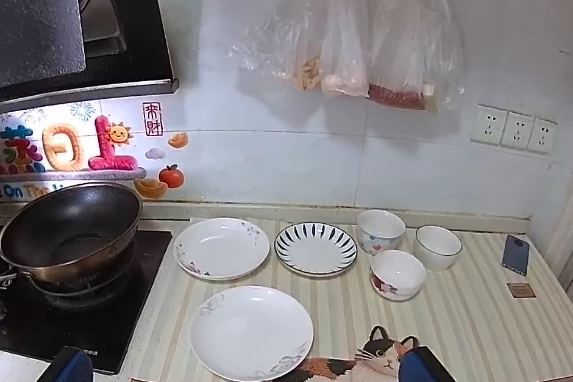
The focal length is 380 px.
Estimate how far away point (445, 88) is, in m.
0.618
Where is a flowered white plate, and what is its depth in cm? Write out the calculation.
Position in the image: (222, 248)
Edge pixels: (173, 249), (270, 249)
Size in the image = 270 − 173 = 97 px
Real size ≈ 21.2 cm
Depth = focal length × real size / size in the image = 380 × 21.2 / 97 = 83.1 cm
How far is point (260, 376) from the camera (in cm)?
56.4
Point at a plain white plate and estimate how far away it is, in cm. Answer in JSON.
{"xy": [250, 332], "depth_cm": 64.8}
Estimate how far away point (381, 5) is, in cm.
56.0
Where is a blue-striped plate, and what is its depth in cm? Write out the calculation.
Position in the image: (314, 248)
Edge pixels: (274, 250), (357, 250)
Size in the image = 357 − 274 = 83 px
Real size ≈ 18.4 cm
Depth = focal length × real size / size in the image = 380 × 18.4 / 83 = 84.2 cm
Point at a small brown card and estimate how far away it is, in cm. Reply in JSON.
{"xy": [520, 290], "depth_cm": 69.3}
